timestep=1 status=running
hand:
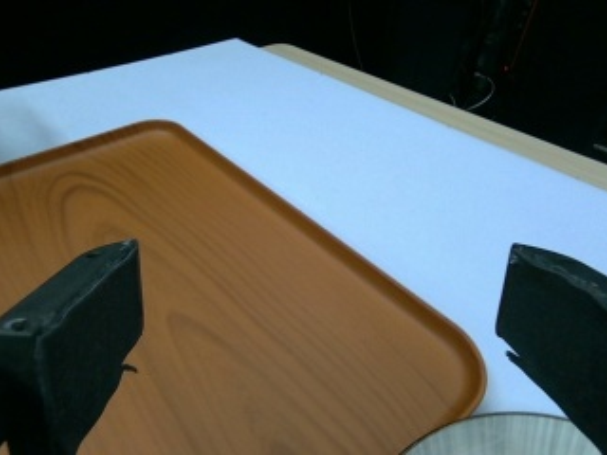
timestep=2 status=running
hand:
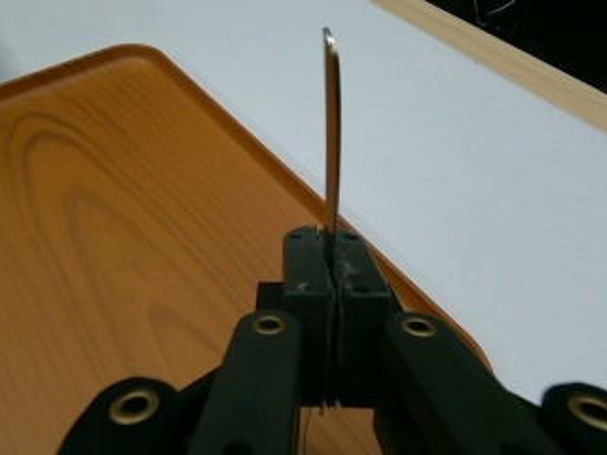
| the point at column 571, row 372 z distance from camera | 8.8 in |
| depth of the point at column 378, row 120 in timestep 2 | 13.1 in |
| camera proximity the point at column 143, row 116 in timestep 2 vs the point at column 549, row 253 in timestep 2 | the point at column 549, row 253 in timestep 2 |
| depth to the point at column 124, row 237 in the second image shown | 9.6 in |
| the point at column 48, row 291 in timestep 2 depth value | 8.7 in |
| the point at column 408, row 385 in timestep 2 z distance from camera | 2.4 in |
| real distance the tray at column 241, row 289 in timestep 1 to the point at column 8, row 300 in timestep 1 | 5.8 in |
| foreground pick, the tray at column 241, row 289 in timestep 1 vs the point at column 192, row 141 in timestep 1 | the tray at column 241, row 289 in timestep 1 |
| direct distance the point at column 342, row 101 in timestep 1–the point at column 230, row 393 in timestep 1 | 15.1 in |
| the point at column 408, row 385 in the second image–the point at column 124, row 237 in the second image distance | 8.7 in |
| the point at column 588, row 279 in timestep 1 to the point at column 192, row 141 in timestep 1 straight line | 14.4 in |
